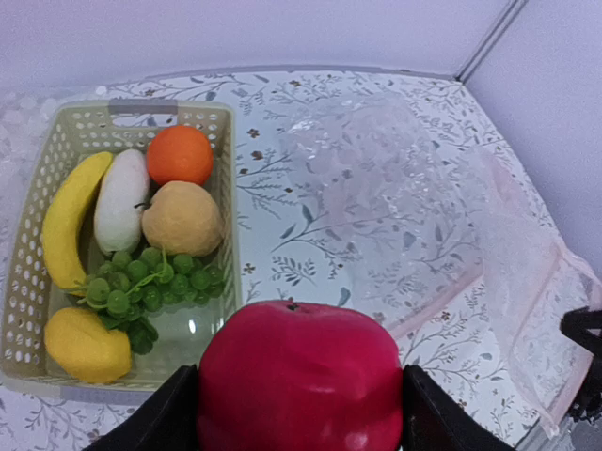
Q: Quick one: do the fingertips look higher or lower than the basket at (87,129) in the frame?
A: Lower.
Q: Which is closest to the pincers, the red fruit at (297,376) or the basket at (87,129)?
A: The red fruit.
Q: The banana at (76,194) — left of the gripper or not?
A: Yes.
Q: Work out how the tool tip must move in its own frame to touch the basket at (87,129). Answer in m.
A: Left by 0.248 metres, up by 0.051 metres, forward by 0.262 metres.
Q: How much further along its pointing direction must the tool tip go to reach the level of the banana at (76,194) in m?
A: 0.178 metres.
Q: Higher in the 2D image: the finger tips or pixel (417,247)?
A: Pixel (417,247).
